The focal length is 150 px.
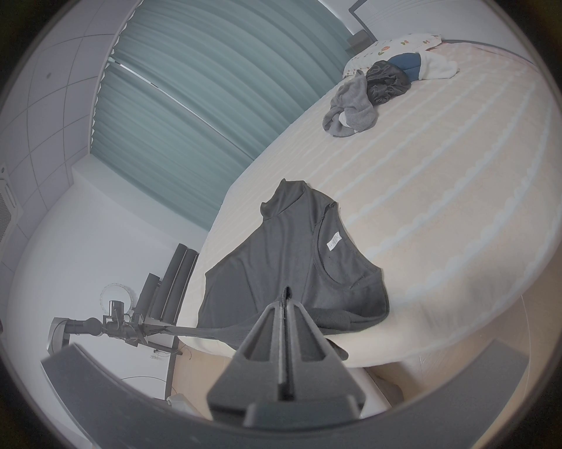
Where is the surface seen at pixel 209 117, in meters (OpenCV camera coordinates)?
(-0.764, -1.158, 1.339)

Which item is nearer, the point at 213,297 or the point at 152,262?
the point at 213,297

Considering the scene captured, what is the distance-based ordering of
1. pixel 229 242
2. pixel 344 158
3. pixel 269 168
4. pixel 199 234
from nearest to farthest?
pixel 344 158, pixel 229 242, pixel 269 168, pixel 199 234

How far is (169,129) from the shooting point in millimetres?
1364

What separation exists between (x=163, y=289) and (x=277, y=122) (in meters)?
2.518

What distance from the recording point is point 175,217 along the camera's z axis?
7.458 feet

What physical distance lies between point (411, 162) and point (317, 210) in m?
0.214

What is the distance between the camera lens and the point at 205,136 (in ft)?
4.905

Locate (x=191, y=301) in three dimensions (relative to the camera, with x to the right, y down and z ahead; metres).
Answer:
(-0.455, 0.394, 0.661)

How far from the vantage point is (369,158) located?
29.5 cm

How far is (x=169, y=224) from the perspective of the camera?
2154mm

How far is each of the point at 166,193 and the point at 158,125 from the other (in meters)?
1.062

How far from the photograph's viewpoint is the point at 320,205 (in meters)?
0.331

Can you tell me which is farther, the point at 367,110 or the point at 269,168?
the point at 269,168

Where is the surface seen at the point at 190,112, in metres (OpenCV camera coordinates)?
(-0.986, -1.227, 1.265)

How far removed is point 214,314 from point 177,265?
2056 mm

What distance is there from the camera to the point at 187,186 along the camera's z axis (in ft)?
6.524

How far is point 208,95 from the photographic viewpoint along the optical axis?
1.161 meters

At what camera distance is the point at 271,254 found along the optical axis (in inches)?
14.78

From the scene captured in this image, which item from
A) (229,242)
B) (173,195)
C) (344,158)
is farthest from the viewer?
(173,195)

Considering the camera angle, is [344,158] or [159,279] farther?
[159,279]

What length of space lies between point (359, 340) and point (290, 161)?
0.646m

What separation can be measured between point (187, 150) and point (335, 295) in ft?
6.997
